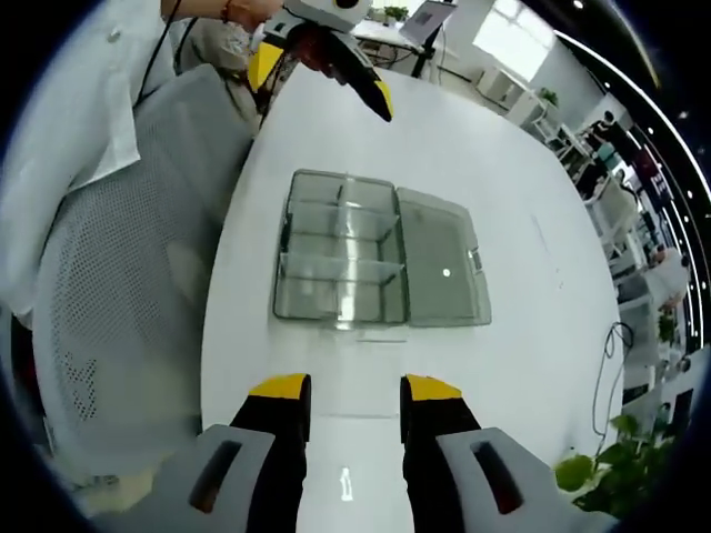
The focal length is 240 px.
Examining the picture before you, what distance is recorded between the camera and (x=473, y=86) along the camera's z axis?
315.2 centimetres

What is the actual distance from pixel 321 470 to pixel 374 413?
8.3 centimetres

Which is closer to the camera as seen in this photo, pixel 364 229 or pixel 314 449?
pixel 314 449

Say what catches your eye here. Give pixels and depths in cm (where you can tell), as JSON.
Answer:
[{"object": "chair", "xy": [123, 333]}, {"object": "dividers", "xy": [332, 264], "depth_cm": 22.0}]

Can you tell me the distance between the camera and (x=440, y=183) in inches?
13.81

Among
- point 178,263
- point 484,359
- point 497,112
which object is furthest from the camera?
point 497,112

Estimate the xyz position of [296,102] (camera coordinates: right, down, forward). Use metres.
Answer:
(-0.119, -0.333, 0.365)

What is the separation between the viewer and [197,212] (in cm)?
22.7

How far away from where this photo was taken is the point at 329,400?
0.200 metres

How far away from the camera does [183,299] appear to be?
0.200 metres

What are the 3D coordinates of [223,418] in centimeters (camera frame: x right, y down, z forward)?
(-12.7, 14.0, 16.7)

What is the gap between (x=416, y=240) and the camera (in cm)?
26.1

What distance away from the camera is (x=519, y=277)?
0.320 meters

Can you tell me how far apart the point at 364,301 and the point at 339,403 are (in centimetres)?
10.8

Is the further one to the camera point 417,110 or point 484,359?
point 417,110

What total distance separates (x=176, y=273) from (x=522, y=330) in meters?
0.458

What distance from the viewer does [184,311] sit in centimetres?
19.8

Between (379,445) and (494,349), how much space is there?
0.189 m
